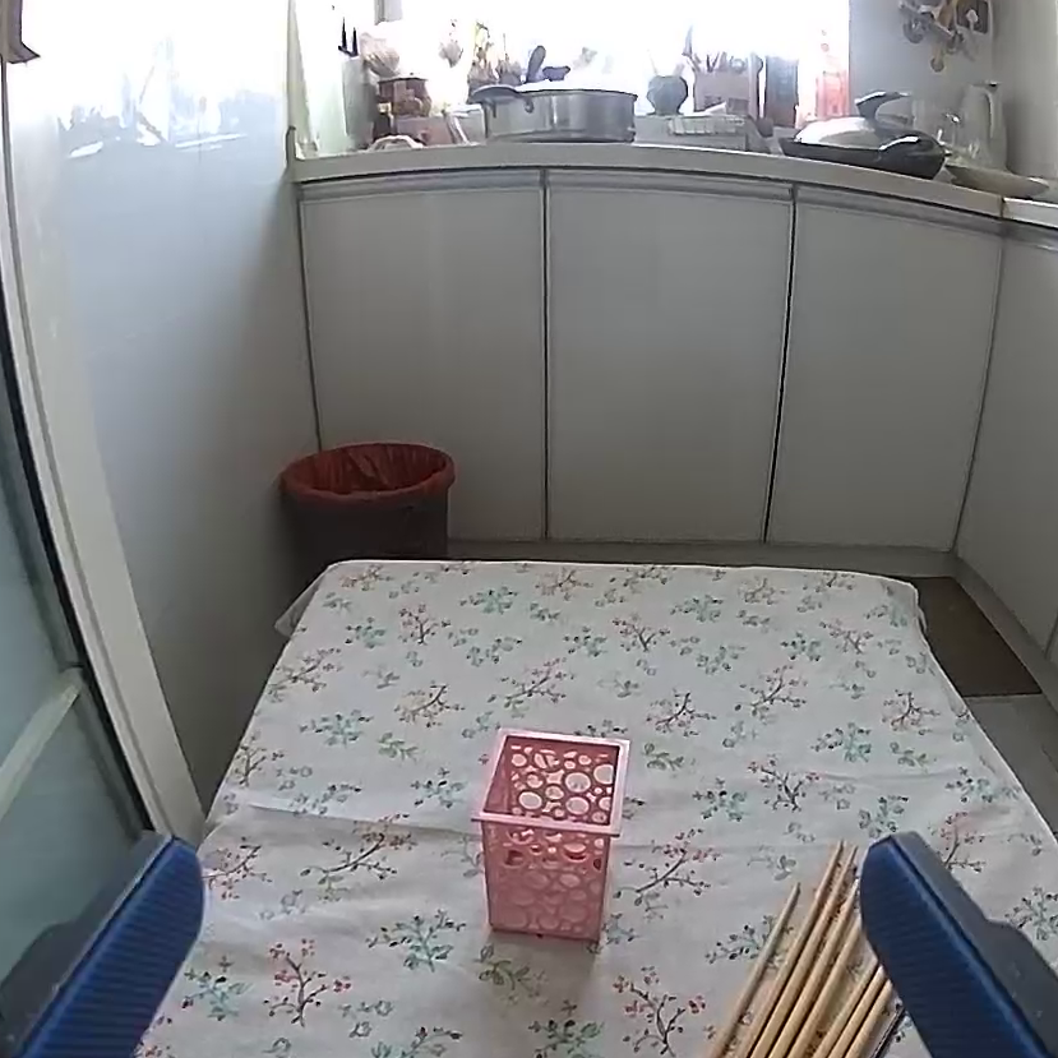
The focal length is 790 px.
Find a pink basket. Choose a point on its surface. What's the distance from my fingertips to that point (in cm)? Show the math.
Where the fingertips would meet: pixel (525, 825), depth ≈ 13.1 cm
Pink basket: pixel (551, 793), depth ≈ 46.7 cm
Ahead = object depth - fingertip depth = 46.7 - 13.1 = 33.6 cm
Right of the fingertips ≈ 1.5 cm
Down from the fingertips ≈ 6.9 cm
Total distance = sqrt(ahead^2 + right^2 + down^2) = sqrt(33.6^2 + 1.5^2 + 6.9^2) = 34.3 cm
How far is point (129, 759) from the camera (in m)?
0.486
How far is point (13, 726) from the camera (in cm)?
38.1
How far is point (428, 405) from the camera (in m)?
1.269
